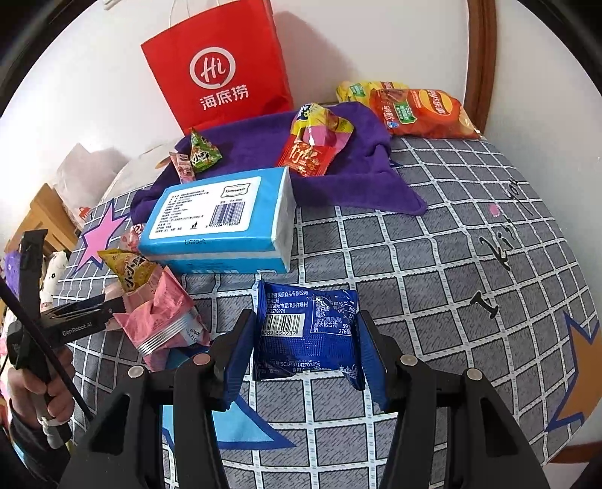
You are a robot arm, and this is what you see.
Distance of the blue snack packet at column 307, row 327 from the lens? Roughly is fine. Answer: roughly 10cm
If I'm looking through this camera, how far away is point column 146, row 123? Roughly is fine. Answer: roughly 43cm
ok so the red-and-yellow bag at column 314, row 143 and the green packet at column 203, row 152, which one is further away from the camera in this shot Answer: the green packet
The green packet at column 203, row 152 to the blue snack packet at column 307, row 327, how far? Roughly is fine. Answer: roughly 33cm
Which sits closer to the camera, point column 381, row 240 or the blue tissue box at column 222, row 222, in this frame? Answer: the blue tissue box at column 222, row 222
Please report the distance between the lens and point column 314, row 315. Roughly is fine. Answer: roughly 10cm
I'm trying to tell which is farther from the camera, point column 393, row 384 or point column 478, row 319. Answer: point column 478, row 319
